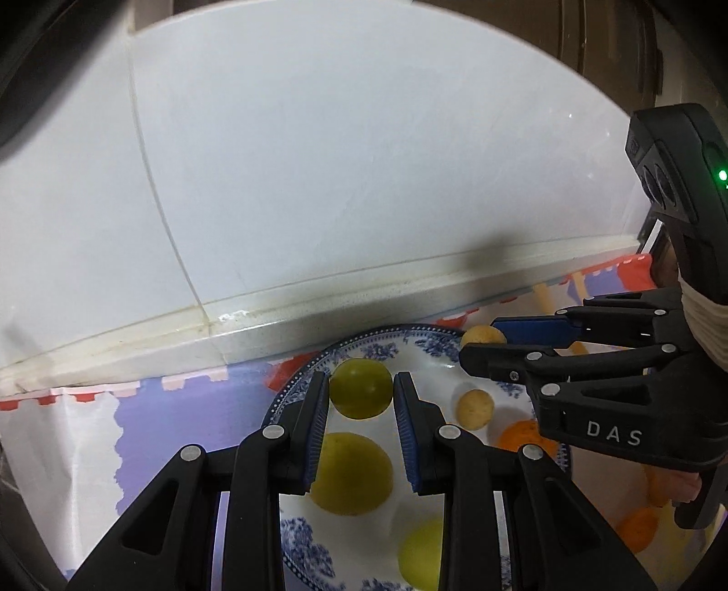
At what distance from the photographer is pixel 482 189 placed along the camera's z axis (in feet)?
0.596

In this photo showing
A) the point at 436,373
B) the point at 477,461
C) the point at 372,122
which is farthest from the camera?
the point at 436,373

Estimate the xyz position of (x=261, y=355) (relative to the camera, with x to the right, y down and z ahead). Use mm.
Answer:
(-78, 36, 207)

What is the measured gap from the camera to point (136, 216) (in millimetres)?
115

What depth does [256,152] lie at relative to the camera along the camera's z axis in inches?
4.77

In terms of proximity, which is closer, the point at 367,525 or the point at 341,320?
the point at 367,525

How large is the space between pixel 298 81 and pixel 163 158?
7.9cm

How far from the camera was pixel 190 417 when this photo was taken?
0.562 feet

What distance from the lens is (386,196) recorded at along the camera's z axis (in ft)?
0.543

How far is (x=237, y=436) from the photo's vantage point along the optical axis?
0.167 m

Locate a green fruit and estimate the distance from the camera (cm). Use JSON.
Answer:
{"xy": [361, 388], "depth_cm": 11.5}

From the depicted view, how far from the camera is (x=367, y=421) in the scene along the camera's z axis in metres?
0.181

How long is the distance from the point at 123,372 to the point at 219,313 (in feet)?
0.362

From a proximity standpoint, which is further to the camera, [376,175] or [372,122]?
[376,175]

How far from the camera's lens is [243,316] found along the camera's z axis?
7.52 inches

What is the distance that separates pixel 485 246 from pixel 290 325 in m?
0.177

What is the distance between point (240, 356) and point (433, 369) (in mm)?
150

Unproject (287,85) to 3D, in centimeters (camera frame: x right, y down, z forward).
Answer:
(-3.5, -10.9, 10.0)
